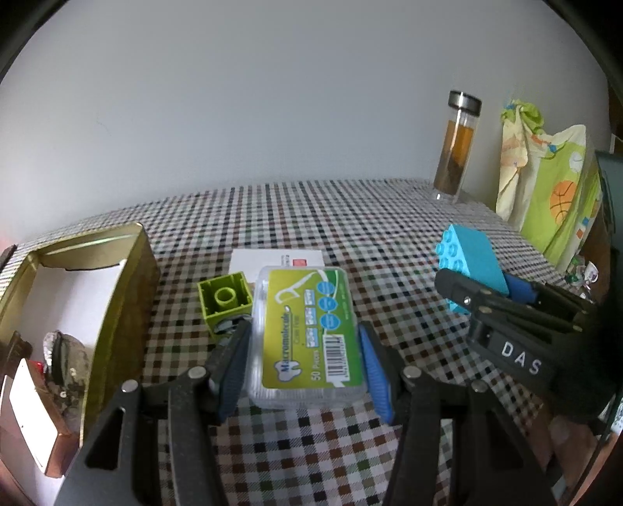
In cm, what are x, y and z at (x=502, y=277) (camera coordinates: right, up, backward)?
(14.6, -0.9, -13.1)

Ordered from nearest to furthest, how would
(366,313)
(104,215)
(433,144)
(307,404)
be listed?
(307,404)
(366,313)
(104,215)
(433,144)

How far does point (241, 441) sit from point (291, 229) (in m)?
0.22

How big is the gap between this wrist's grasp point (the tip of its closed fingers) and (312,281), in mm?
27

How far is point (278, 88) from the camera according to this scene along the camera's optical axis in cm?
28.2

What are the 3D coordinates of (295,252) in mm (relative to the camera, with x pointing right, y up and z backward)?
(-7, 11, -195)

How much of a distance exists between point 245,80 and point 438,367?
0.41 metres

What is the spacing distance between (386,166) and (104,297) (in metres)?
0.48

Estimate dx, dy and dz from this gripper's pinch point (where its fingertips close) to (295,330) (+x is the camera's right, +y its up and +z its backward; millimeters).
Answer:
(-4, 5, 24)

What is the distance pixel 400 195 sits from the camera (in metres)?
0.38

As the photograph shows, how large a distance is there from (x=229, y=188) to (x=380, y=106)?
0.970 feet

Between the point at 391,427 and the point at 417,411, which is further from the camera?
the point at 391,427

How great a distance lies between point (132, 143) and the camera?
26.5cm

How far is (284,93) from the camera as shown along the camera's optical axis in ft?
0.95

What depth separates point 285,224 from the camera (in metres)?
0.28

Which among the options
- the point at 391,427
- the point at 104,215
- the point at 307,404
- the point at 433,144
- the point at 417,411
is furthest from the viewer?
the point at 433,144

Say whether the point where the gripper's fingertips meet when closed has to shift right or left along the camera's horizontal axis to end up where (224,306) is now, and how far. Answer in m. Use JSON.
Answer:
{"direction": "left", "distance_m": 0.046}

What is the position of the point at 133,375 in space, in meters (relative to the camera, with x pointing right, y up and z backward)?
(-0.112, -0.072, -0.113)

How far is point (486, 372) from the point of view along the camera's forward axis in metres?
0.13

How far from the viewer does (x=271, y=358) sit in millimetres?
97

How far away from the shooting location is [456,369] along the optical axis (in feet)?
0.46

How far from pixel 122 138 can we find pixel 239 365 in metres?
0.39

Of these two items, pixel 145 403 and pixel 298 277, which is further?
pixel 298 277

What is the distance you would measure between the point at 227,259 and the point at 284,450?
17.5 cm

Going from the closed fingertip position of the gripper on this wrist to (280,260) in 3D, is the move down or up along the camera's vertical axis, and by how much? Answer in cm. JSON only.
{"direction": "up", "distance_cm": 3.9}

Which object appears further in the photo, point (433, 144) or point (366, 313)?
point (433, 144)

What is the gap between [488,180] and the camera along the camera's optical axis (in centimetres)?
48.3
